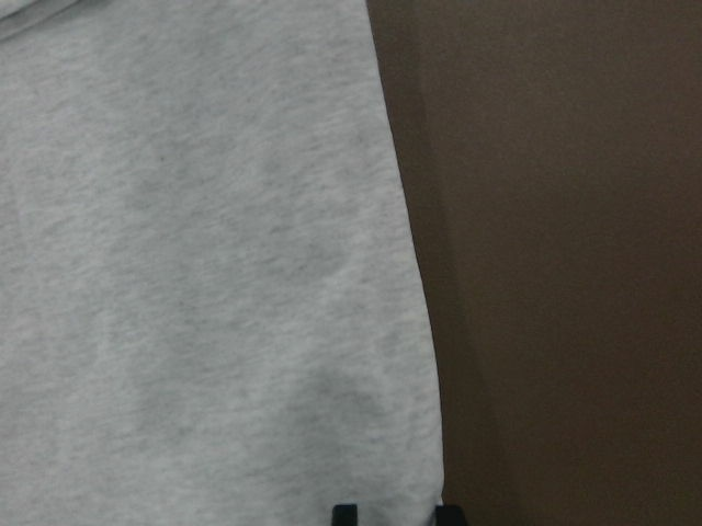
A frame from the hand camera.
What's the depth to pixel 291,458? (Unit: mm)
Maybe 164 mm.
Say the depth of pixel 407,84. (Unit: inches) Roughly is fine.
Somewhere near 7 in.
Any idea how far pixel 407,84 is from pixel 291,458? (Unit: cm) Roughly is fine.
Around 13 cm.
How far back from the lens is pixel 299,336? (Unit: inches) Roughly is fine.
Looks like 7 in.
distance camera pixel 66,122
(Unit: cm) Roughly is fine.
19 cm from the camera.
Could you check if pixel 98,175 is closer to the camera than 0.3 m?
Yes
